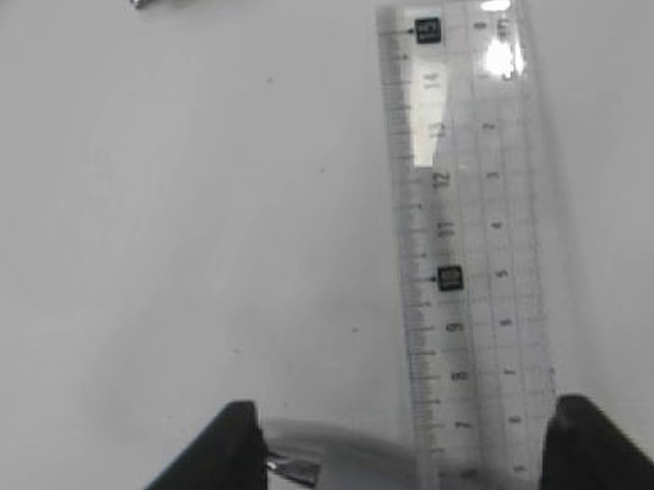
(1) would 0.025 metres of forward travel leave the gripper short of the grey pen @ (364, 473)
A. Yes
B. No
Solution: A.
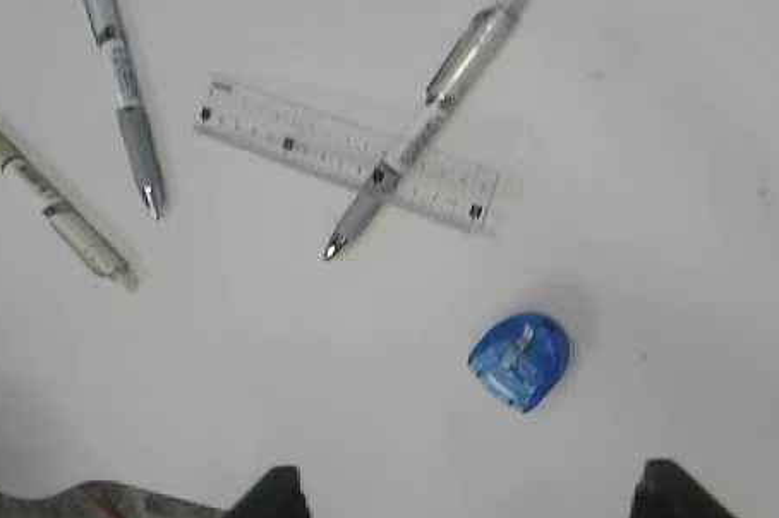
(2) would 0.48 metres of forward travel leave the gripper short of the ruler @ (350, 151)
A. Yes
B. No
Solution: B.
